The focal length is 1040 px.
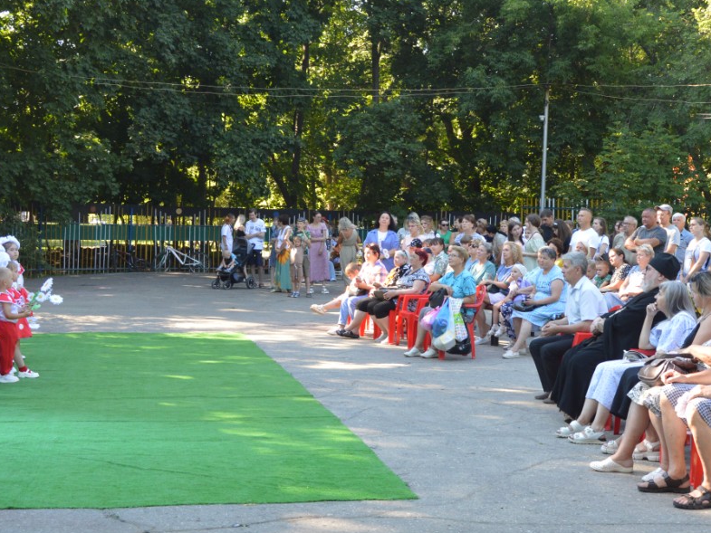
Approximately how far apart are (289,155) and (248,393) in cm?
2809

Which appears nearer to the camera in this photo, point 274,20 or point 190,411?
point 190,411

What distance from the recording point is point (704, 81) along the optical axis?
108 feet

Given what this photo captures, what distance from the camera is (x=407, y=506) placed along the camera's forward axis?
5811mm

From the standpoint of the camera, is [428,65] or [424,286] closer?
[424,286]

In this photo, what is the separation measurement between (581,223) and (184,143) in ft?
58.7

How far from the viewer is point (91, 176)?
2838 centimetres

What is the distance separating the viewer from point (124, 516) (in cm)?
557

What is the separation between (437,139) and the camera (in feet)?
125

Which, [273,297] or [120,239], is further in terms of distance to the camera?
[120,239]

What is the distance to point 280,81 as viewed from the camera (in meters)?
34.2

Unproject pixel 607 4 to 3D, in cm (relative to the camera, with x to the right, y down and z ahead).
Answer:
(817, -851, 3337)

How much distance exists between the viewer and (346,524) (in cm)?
545

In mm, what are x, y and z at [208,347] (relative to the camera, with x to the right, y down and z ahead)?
(-1817, 1004, 13066)

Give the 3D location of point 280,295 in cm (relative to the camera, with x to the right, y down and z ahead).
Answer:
(-153, 60, 2146)

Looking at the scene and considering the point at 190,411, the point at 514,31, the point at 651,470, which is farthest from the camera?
the point at 514,31

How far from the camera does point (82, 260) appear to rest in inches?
1114

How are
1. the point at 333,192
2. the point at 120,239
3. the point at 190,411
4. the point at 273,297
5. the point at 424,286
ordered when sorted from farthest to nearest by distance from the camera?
1. the point at 333,192
2. the point at 120,239
3. the point at 273,297
4. the point at 424,286
5. the point at 190,411

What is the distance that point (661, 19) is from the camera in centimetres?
3411

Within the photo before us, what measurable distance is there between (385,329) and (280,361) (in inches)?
104

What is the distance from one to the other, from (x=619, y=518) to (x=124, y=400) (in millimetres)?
5026

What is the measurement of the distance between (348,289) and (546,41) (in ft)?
75.7

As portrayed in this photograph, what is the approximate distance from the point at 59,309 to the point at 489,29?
22018 mm
